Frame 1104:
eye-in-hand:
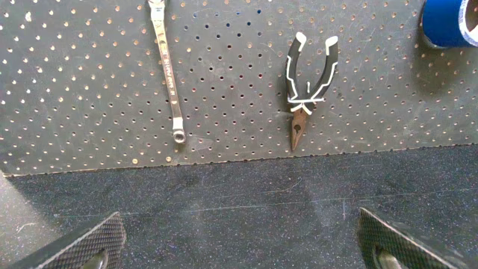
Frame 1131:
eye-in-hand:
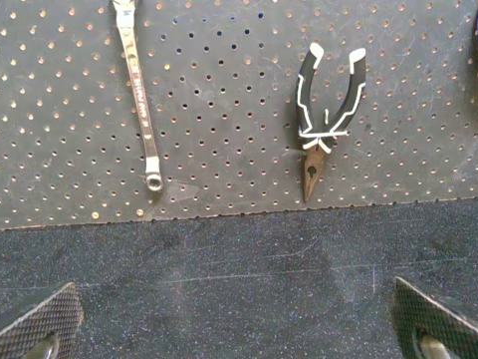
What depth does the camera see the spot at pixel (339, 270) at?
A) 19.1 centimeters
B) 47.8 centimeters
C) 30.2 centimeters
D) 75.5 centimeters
C

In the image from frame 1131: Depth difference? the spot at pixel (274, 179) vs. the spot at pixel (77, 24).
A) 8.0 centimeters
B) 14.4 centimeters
A

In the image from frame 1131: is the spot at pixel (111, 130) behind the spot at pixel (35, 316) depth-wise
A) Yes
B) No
A

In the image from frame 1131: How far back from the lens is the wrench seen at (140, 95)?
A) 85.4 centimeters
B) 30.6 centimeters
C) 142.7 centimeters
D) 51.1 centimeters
B

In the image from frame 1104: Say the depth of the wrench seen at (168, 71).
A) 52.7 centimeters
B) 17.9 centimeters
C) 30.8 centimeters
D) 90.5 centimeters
C

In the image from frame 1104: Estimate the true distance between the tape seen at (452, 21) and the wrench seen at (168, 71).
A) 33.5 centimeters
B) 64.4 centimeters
A

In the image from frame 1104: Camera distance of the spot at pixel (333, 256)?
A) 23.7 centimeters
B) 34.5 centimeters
A

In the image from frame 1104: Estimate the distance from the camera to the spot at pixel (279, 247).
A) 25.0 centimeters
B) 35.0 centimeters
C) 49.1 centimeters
A

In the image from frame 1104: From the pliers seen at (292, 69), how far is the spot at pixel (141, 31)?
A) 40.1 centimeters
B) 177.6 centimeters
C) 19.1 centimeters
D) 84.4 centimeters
C

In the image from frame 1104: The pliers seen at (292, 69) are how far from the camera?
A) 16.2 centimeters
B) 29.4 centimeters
B

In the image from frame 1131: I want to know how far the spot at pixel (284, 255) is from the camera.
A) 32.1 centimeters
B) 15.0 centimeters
A

